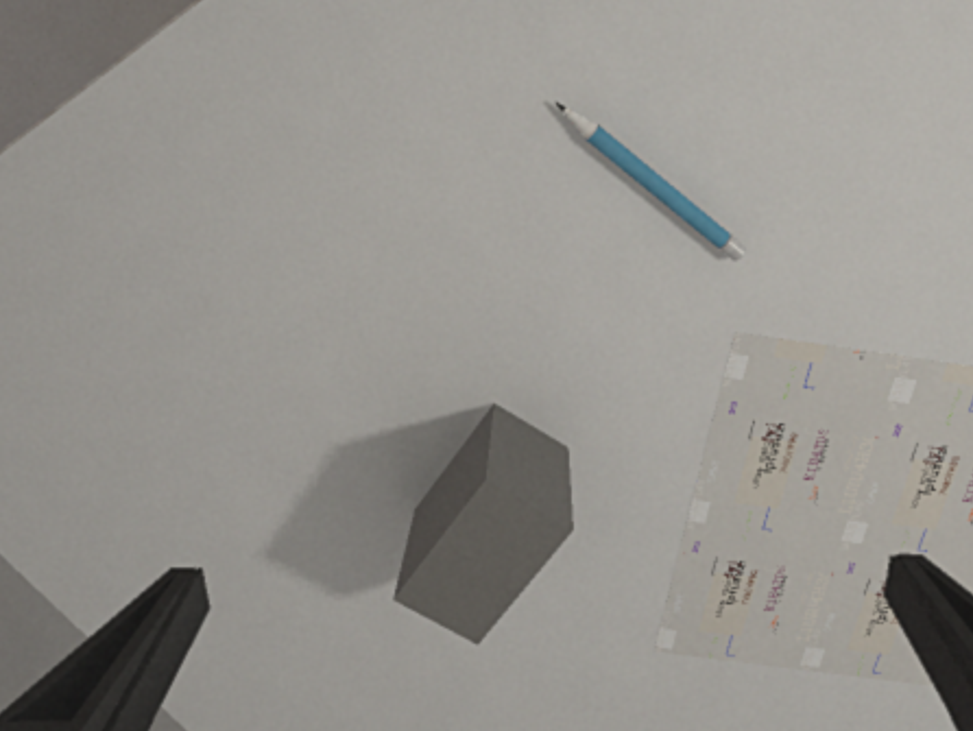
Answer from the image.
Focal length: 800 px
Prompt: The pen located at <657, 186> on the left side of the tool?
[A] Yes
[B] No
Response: B

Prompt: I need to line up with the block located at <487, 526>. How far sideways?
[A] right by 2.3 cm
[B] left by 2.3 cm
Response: B

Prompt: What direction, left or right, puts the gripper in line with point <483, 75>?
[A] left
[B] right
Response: A

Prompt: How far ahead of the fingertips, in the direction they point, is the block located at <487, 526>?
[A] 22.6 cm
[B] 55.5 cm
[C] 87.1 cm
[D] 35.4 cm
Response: A

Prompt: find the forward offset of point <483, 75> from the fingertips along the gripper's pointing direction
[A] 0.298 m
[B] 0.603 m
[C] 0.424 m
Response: A

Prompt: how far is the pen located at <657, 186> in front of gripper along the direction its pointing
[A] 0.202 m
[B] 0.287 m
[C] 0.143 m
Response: B

